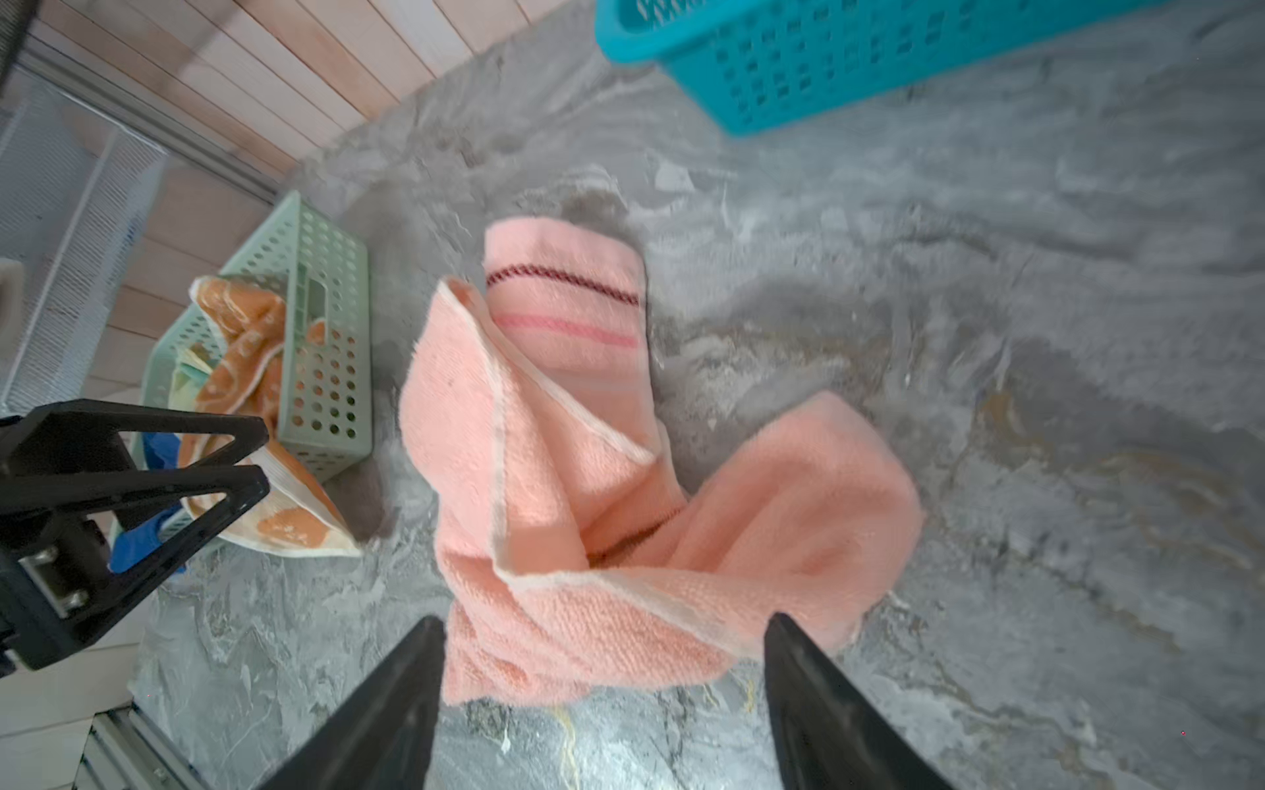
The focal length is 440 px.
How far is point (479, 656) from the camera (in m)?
0.231
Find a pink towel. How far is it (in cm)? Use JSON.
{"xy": [617, 582], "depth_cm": 16.4}
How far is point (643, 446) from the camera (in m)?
0.228
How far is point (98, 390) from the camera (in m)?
0.578
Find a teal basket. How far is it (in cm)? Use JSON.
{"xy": [771, 61], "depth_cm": 21.2}
